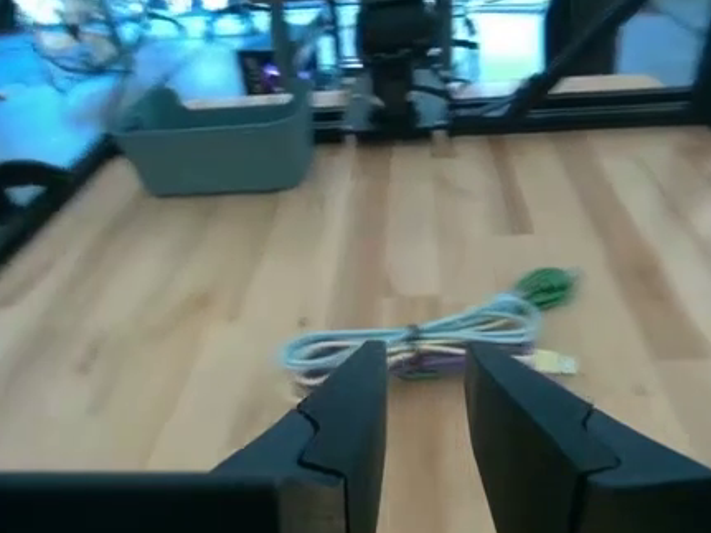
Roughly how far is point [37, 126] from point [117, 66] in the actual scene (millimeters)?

Approx. 940mm.

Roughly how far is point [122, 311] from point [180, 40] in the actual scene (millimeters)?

Approx. 4745mm.

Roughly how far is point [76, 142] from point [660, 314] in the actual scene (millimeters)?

Approx. 3579mm.

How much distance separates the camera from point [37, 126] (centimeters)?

Approx. 362.3cm.

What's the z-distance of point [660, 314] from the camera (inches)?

Approx. 14.8in.

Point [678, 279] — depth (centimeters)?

Approx. 40.5cm.

